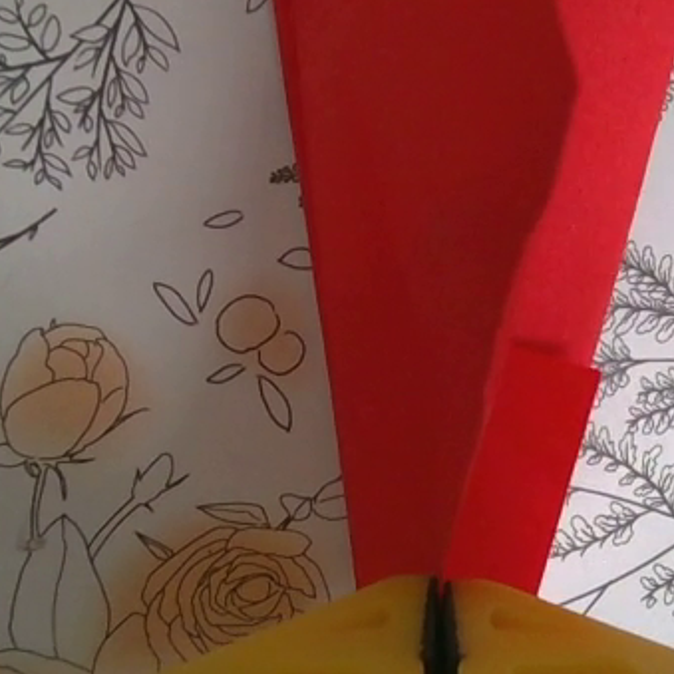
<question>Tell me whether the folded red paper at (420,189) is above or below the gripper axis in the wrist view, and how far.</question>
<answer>4.1 cm up</answer>
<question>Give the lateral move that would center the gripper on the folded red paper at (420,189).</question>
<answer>0.3 cm to the left</answer>
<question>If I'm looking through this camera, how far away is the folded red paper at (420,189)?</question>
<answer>Around 11.1 cm</answer>
